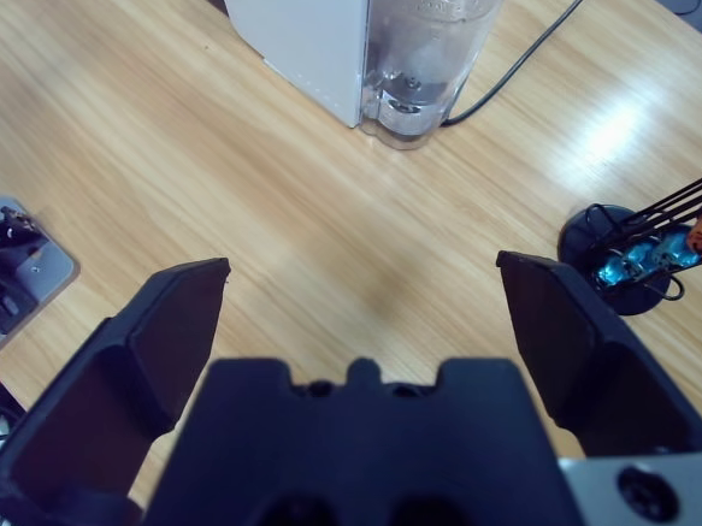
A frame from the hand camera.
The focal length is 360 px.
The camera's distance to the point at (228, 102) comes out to 15 in.
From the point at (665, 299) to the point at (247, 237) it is 16 in.
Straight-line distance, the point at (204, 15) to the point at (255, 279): 12 in.
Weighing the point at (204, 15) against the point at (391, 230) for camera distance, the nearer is the point at (391, 230).
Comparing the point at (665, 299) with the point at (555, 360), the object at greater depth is the point at (665, 299).
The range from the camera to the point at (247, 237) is 13 in.
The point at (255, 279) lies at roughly 13 in from the camera.
